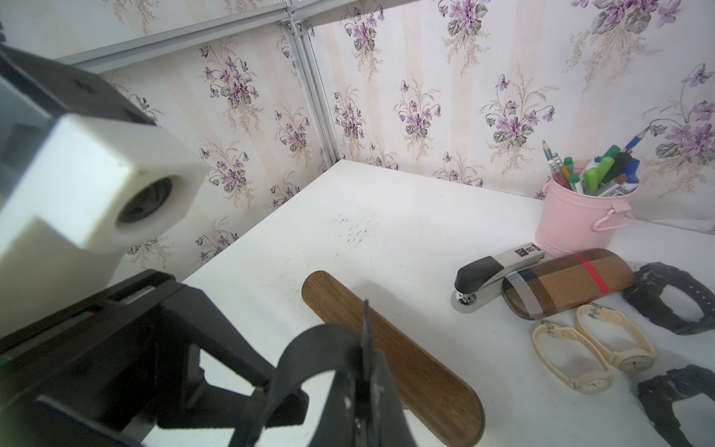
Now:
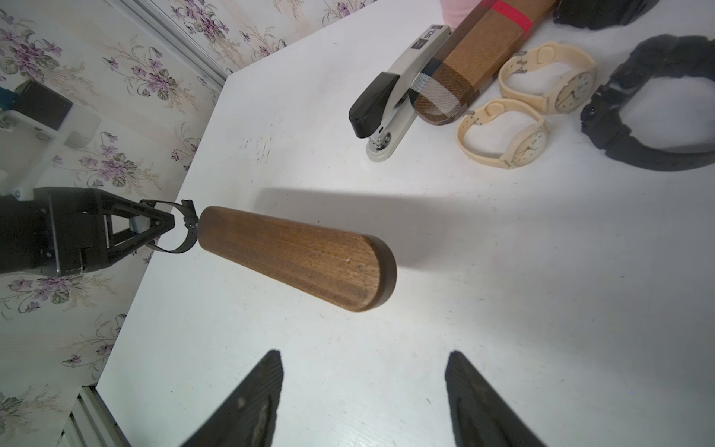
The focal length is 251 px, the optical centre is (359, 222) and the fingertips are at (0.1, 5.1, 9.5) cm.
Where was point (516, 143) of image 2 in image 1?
[587, 377]
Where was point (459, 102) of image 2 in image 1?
[542, 312]
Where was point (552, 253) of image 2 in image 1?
out of view
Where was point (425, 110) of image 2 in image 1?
[513, 300]
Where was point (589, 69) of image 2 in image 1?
[650, 355]
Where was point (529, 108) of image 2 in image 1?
[599, 353]
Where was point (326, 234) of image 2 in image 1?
[438, 366]
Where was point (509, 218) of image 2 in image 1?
[565, 431]
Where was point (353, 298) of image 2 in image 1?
[448, 433]
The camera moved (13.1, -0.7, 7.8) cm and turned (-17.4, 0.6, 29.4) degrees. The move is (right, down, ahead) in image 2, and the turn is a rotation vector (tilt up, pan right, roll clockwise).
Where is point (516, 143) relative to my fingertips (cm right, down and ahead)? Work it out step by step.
In image 1: (587, 377)
Lens distortion: small
Without the rotation = (587, 377) rotated by (17.4, -0.6, -29.4) degrees = (594, 172)
Parallax in x = 594 − 516 = 78 px
Pixels from centre = 594 − 359 = 235 px
Depth = (focal length × move right − pixels from centre × move ahead) ÷ parallax = (251 × 13.1 − 235 × 7.8) ÷ 78 = (3288.1 − 1833) ÷ 78 = 1455.1 ÷ 78 = 18.7 cm
Right of the camera ≈ 11.7 cm
Down from the camera ≈ -5.4 cm
From the fingertips = (right, down, depth) − fingertips = (11.7, -5.4, 18.7) − (0.1, 5.1, 9.5) = (11.6, -10.5, 9.2) cm
Between the fingers? no
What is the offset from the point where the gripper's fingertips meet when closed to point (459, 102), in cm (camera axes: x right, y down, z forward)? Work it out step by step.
In image 1: (542, 312)
Lens distortion: small
Without the rotation = (542, 312) rotated by (17.4, -0.6, -29.4) degrees = (539, 138)
Parallax in x = 539 − 459 = 80 px
Pixels from centre = 539 − 359 = 180 px
Depth = (focal length × move right − pixels from centre × move ahead) ÷ parallax = (251 × 13.1 − 180 × 7.8) ÷ 80 = (3288.1 − 1404) ÷ 80 = 1884.1 ÷ 80 = 23.6 cm
Right of the camera ≈ 9.4 cm
Down from the camera ≈ -10.5 cm
From the fingertips = (right, down, depth) − fingertips = (9.4, -10.5, 23.6) − (0.1, 5.1, 9.5) = (9.3, -15.6, 14.1) cm
Between the fingers? no
